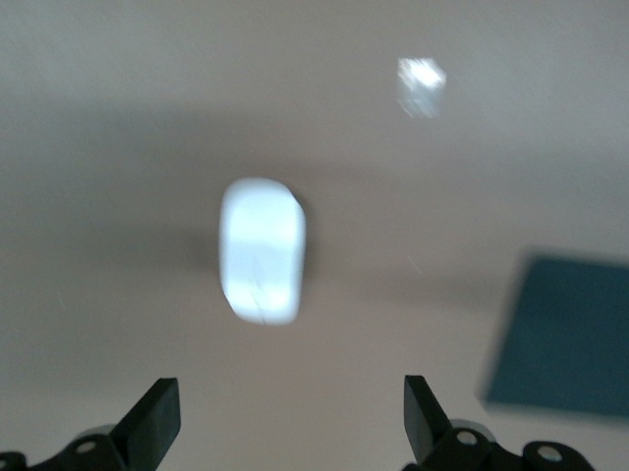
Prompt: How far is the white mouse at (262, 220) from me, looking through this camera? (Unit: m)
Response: The camera is separated from the white mouse at (262, 220) by 0.300 metres.

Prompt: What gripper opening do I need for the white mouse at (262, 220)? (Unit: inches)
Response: Edge to edge, the white mouse at (262, 220) spans 2.8 inches.

